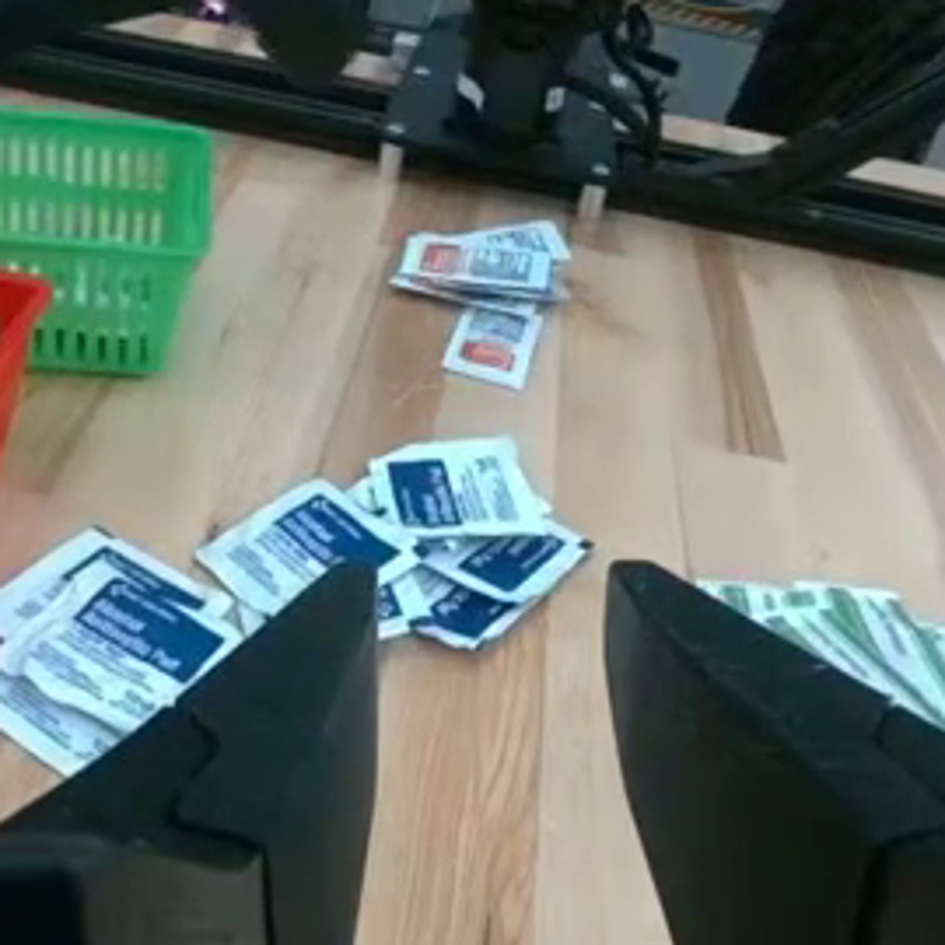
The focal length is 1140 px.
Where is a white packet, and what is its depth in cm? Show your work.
Location: (313, 533)
Edge pixels: (212, 570), (380, 522)
Size in pixels = √((380 − 212)² + (570 − 522)²) = 175 px
Actual size ≈ 5.3 cm
Depth = focal length × actual size / size in pixels = 1140 × 5.3 / 175 = 34.5 cm
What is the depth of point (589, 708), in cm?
30.9
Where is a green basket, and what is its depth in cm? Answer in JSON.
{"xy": [57, 197], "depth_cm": 46.1}
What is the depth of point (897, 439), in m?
0.455
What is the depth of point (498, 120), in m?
0.596
